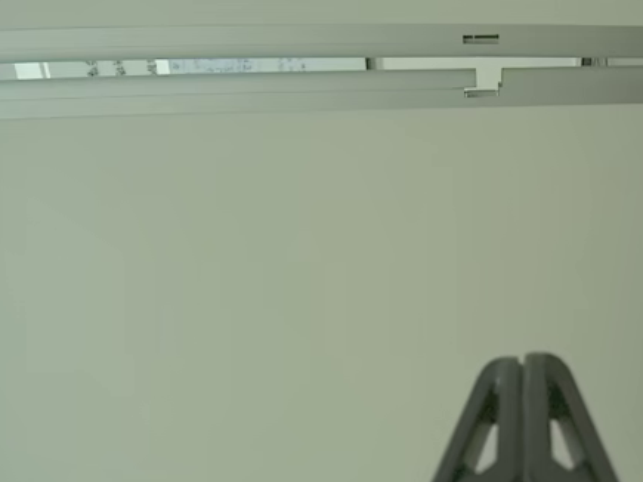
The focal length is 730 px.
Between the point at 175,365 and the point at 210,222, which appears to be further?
the point at 175,365

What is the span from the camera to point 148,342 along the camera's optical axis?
3.004ft

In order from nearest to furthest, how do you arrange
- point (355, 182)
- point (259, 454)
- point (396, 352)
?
point (355, 182) → point (396, 352) → point (259, 454)

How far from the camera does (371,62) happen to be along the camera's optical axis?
753 mm

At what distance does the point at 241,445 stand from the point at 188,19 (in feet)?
1.664

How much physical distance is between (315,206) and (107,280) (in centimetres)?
25.3

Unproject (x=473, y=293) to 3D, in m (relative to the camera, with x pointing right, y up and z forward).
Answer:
(0.174, -0.059, 0.827)

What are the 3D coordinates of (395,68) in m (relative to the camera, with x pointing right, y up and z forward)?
(0.076, 0.171, 0.750)

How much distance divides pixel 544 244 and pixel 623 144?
13.8 centimetres

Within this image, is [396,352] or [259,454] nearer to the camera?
[396,352]

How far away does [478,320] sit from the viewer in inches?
32.99

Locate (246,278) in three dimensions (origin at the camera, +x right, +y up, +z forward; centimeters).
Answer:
(-8.0, -4.4, 86.3)

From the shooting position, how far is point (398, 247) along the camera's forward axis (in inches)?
32.33

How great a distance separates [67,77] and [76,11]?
6.4 cm

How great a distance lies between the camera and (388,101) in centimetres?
76.3

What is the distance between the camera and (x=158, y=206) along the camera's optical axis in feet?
2.769

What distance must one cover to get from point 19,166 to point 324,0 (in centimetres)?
36.3

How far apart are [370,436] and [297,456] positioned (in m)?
0.098

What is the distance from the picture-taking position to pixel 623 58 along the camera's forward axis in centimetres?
70.2

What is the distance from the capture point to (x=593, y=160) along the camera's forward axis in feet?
2.434

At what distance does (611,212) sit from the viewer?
0.759 m

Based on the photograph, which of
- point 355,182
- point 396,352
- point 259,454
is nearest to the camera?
point 355,182

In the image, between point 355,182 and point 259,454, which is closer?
point 355,182
